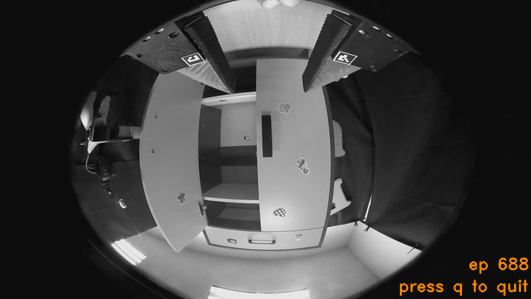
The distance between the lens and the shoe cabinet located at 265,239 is 0.413 metres.
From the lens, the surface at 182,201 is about 0.308 metres away.
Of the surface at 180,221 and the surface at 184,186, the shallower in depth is the surface at 180,221.
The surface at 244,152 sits 0.714 metres from the camera.
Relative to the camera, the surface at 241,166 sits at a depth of 0.710 metres.
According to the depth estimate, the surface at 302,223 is 0.405 metres from the camera.
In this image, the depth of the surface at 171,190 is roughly 0.273 metres.
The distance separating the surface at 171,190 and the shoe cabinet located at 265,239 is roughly 0.400 metres.
